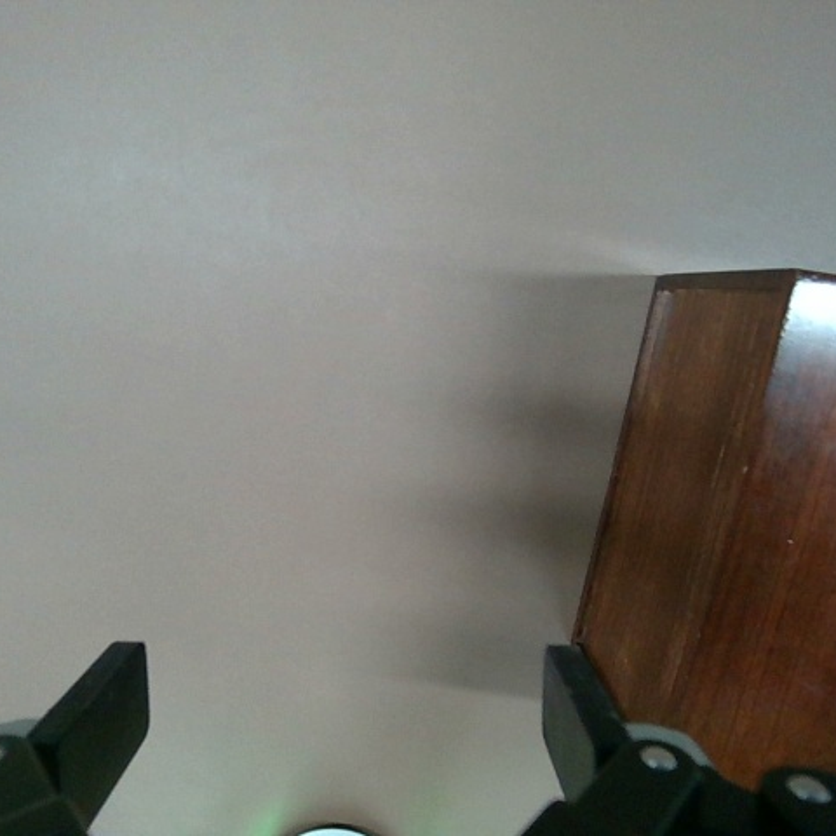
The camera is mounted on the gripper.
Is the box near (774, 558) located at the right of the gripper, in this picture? yes
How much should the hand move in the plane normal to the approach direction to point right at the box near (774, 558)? right by 9.3 in / down by 1.4 in
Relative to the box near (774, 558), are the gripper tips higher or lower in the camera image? lower
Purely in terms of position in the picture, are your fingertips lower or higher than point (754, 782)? higher
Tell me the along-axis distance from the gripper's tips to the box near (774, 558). 8.9 in
